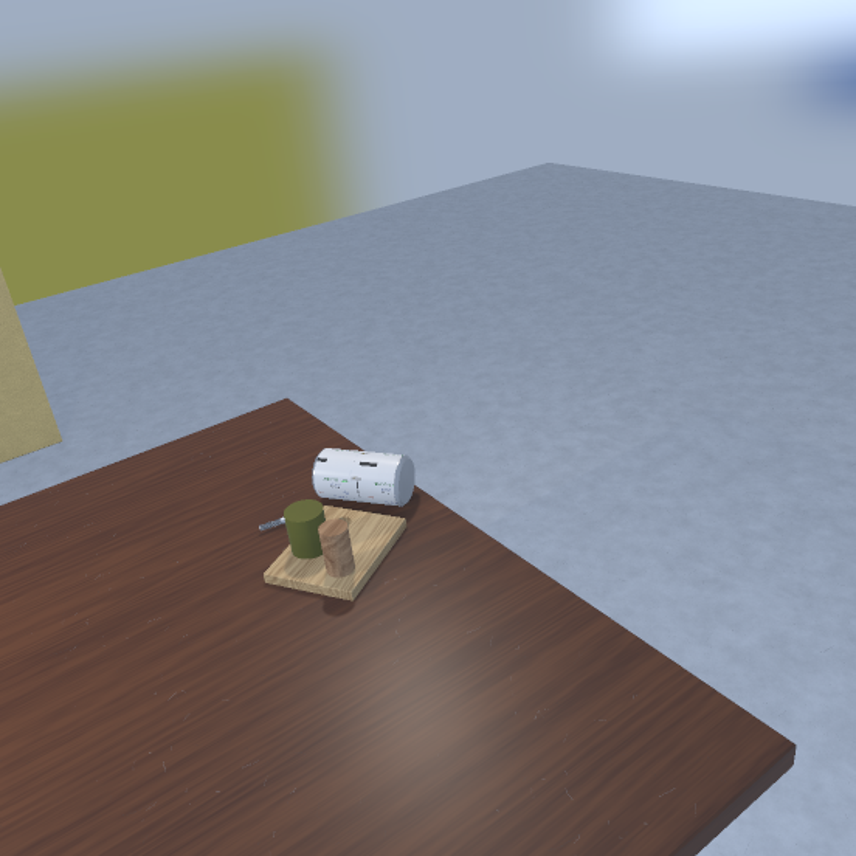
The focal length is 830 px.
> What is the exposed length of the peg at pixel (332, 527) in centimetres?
5.8 centimeters
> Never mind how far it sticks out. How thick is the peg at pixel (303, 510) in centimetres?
4.7 centimeters
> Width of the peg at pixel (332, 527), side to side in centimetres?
3.3 centimeters
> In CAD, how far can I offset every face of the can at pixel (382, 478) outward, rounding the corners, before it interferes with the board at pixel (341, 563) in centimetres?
1.6 centimeters
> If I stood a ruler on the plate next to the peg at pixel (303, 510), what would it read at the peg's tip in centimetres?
5.3 centimeters
